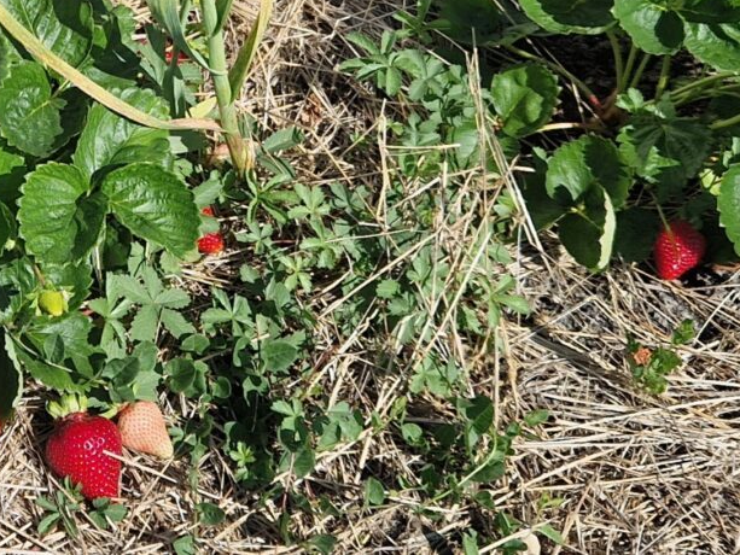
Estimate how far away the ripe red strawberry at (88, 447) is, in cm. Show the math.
Edge pixels: (84, 398), (85, 497)
Actual size ~ 4.9 cm
Size in pixels = sqrt((85 - 84)**2 + (497 - 398)**2) = 99 px
Focal length ~ 1580 px
Depth = focal length * actual size / size in pixels = 1580 * 4.9 / 99 = 78.2 cm
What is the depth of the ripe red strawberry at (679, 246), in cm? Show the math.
Edge pixels: (677, 219), (677, 280)
Actual size ~ 3.3 cm
Size in pixels = 280 - 219 = 61 px
Depth = focal length * actual size / size in pixels = 1580 * 3.3 / 61 = 85.5 cm
